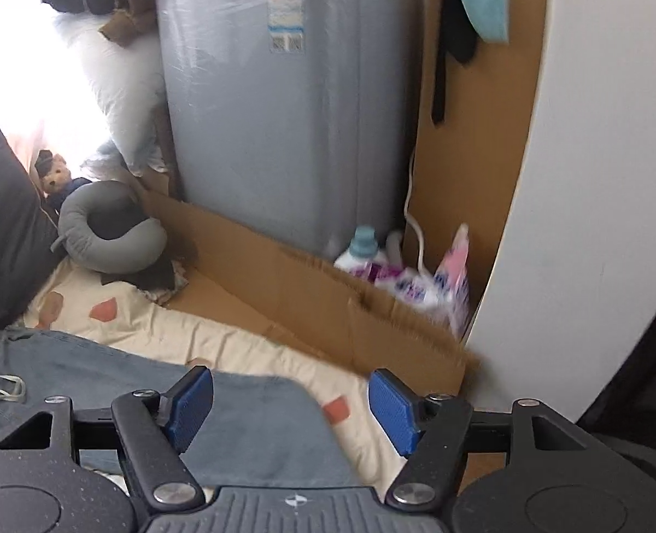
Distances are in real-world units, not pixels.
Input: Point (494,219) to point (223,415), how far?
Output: 61.5cm.
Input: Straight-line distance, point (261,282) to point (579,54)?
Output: 73.7cm.
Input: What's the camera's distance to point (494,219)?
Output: 68.9cm.
